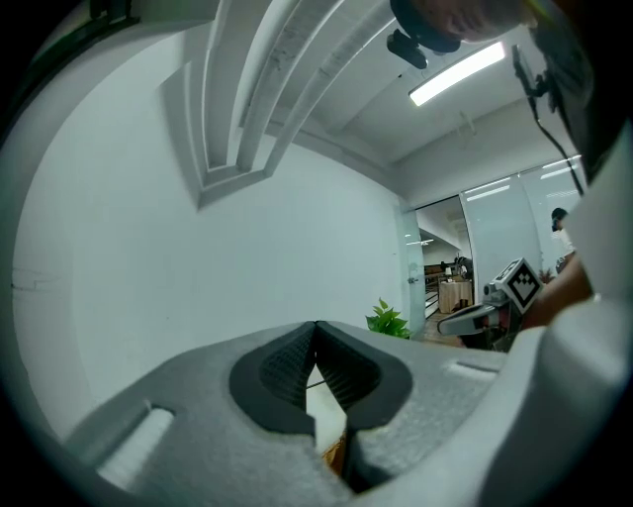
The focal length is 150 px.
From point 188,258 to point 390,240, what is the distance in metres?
2.28

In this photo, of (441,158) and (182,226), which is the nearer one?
(182,226)

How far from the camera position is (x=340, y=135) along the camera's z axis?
2.07m

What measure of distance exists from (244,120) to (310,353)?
1.91 metres

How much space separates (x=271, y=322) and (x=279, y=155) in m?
1.25

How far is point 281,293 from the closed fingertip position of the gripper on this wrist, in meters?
1.07

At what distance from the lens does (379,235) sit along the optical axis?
1896 mm

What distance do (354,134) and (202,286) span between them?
303.0cm

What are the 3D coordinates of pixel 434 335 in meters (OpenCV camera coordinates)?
(2.050, 1.452, 1.960)

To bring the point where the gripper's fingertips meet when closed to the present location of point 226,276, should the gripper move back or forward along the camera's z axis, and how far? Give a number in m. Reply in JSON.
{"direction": "forward", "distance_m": 0.818}

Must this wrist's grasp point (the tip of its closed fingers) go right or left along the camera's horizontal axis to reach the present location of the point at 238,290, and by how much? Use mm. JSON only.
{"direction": "left", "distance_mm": 539}

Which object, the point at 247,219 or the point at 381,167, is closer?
the point at 247,219

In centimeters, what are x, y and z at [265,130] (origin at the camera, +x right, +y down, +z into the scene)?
(-53.3, -129.8, 130.9)

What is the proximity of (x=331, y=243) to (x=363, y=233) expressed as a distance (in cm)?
51.7

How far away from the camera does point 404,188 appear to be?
9.068ft

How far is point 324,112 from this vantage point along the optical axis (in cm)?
174.6

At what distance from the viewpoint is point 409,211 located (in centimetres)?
251.9

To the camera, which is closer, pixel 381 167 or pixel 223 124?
pixel 223 124

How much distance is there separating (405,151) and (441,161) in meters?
0.76

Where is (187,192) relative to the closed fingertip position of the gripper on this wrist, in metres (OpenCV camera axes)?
(-0.703, -0.371, 0.528)

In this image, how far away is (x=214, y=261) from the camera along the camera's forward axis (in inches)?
35.54

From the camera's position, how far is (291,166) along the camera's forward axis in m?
1.35

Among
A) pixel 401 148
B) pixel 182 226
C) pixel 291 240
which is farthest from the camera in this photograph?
pixel 401 148

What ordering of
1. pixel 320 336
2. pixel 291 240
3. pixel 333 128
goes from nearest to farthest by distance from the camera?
pixel 320 336, pixel 291 240, pixel 333 128

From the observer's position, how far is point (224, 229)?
96.7 centimetres

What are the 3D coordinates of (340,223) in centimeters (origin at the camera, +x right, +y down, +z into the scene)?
(26.9, -29.0, 154.7)

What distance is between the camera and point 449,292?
2.85 m
